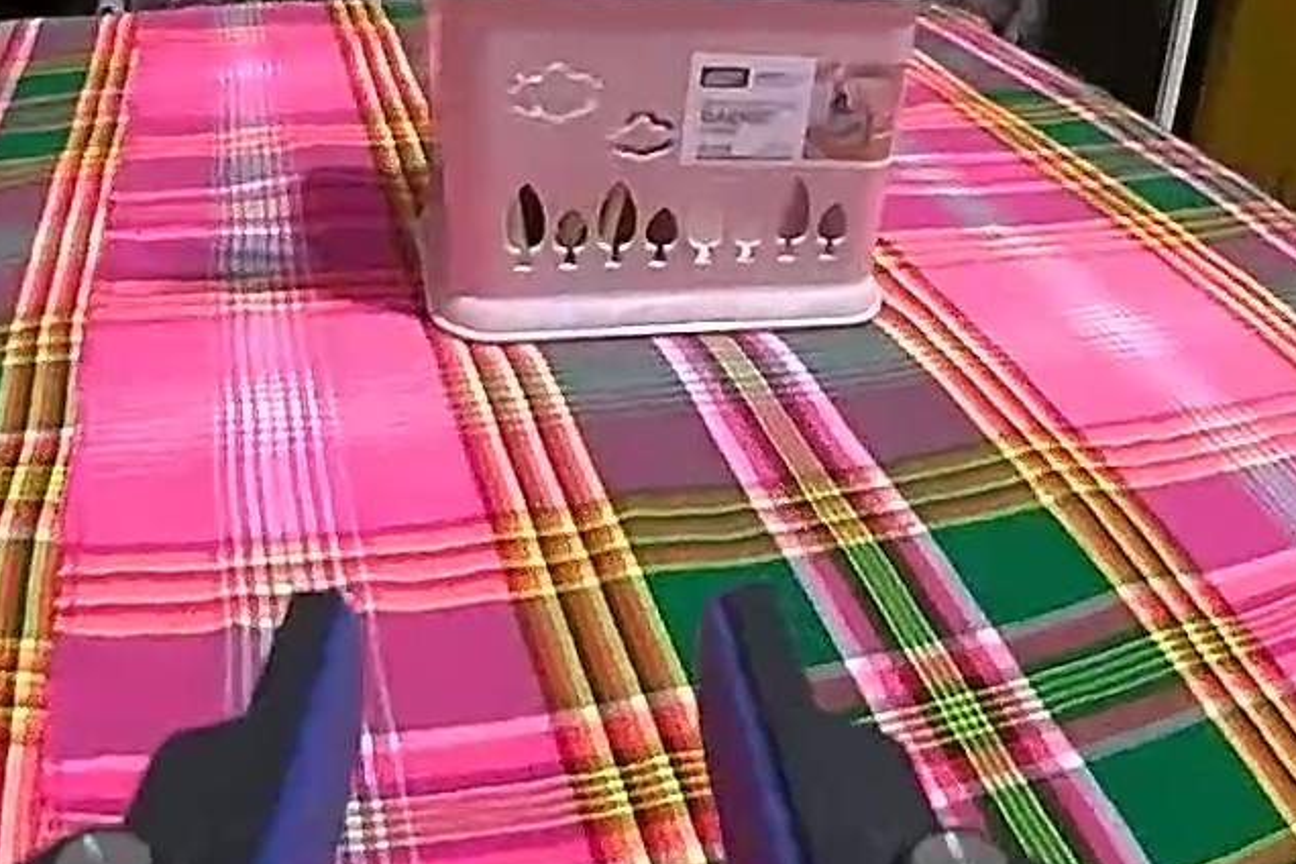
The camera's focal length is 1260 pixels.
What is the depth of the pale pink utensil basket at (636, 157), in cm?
37.7
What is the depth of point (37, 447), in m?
0.319
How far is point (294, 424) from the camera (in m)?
0.334
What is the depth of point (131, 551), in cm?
28.5
